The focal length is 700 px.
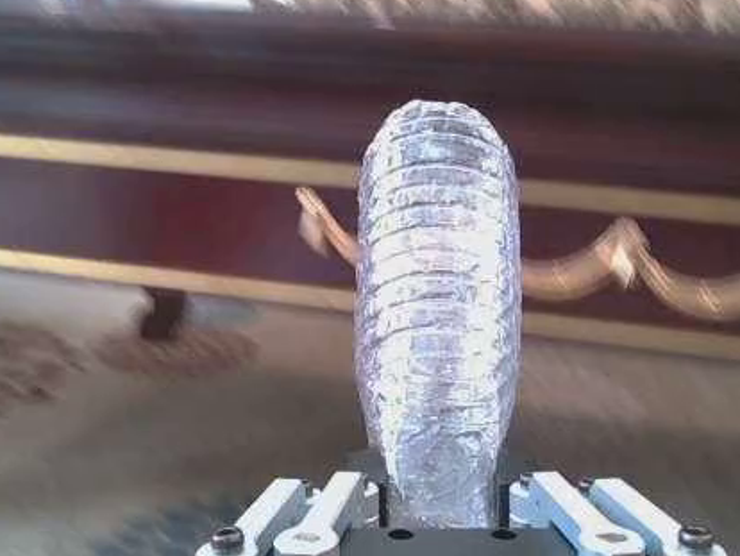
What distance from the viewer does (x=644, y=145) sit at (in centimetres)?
46.4

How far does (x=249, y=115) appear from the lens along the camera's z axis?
20.37 inches

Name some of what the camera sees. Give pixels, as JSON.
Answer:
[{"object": "gold scalloped ornament", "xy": [697, 274]}, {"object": "leg", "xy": [161, 311]}, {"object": "clear ribbed plastic bottle", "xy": [440, 322]}]

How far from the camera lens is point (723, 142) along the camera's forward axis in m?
0.450

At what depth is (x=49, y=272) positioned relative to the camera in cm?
59.2

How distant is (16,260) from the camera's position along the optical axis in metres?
0.600
